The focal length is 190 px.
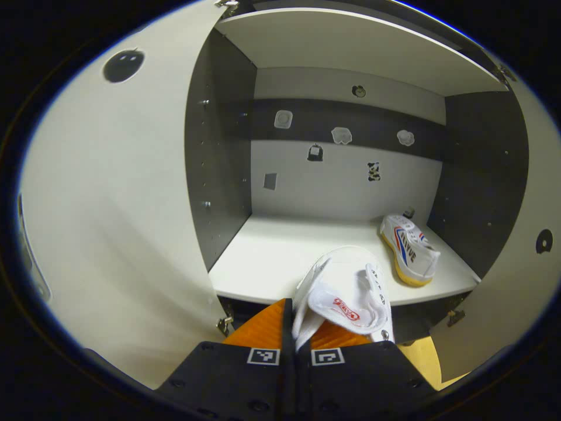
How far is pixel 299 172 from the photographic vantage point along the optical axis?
1.406ft

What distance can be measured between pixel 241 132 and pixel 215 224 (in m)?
0.206

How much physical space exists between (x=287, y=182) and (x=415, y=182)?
0.335 metres

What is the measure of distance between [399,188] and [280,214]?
1.060 feet

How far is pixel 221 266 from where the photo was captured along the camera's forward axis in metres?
0.292

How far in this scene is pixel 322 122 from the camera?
36.5 cm

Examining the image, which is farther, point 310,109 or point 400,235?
point 310,109

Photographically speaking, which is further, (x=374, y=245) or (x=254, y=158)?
(x=254, y=158)

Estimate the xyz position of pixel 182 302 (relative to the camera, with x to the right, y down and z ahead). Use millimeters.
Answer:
(-109, 111, 160)

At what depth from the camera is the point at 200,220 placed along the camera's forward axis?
23.9cm

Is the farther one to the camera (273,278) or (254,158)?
(254,158)

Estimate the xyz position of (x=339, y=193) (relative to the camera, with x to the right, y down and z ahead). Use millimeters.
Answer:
(143, -48, 438)

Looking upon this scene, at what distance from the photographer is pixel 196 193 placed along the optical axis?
0.223m

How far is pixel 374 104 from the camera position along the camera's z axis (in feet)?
1.053

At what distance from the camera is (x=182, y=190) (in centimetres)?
16.3

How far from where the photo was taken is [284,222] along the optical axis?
18.44 inches

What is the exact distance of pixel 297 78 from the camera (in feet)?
1.049

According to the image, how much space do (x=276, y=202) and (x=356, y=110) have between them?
323 mm

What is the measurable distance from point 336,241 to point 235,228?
214mm

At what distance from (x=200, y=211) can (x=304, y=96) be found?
13.63 inches

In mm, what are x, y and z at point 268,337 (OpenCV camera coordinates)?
(-8, 80, 81)
